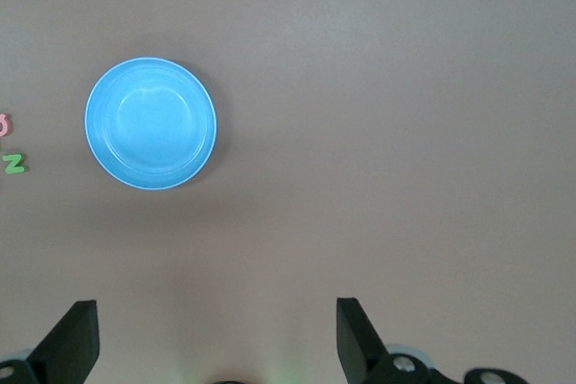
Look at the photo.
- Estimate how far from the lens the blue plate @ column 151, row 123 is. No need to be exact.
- Looks like 62 centimetres.
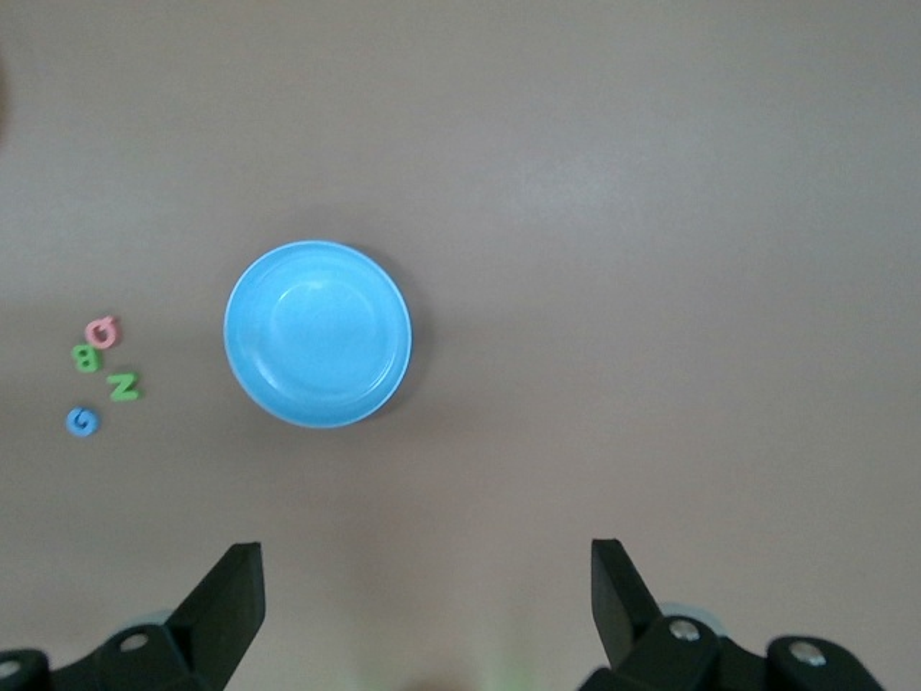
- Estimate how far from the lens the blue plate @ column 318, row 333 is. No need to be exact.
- Looks like 60 centimetres.
